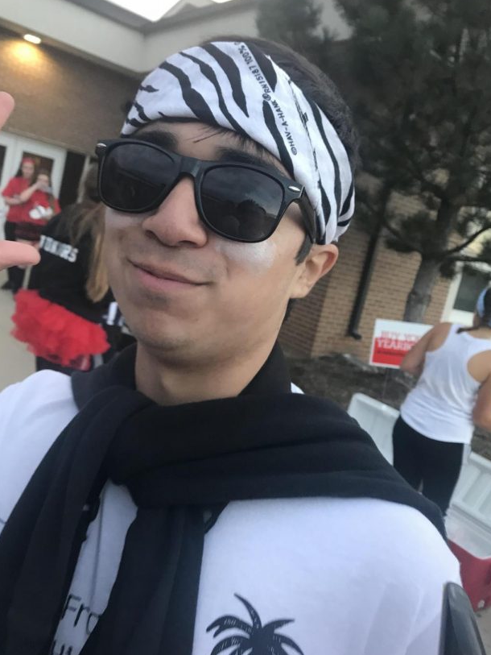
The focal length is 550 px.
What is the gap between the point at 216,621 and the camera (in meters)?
0.88

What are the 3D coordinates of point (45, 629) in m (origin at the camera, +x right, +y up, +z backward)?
(-0.34, -0.51, -0.95)

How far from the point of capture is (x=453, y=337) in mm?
3444

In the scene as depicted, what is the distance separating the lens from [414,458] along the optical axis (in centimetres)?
362

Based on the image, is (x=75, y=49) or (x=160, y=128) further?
(x=75, y=49)

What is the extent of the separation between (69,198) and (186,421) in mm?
11277

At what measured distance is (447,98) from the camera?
5913 millimetres

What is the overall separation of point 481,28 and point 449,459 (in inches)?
184

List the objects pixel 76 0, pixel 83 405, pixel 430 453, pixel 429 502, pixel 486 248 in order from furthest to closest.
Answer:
pixel 76 0 > pixel 486 248 > pixel 430 453 > pixel 83 405 > pixel 429 502

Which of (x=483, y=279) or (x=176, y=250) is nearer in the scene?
(x=176, y=250)

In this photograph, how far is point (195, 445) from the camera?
1.01 m

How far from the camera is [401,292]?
32.6ft

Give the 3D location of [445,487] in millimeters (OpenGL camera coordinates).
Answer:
(1246, -998, -3431)

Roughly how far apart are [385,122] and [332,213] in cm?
587

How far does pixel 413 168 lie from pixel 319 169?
6.04 meters

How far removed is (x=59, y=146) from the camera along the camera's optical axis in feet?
36.2

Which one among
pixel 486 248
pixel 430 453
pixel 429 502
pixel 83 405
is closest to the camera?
pixel 429 502

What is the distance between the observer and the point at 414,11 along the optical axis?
579cm

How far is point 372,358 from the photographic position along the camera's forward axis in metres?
4.83

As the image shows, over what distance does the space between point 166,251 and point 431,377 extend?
2.83 metres

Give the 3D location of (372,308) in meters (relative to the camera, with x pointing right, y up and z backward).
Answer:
(2.21, 0.32, -9.61)

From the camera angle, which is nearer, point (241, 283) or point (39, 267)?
point (241, 283)

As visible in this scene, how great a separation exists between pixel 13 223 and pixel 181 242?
25.8ft
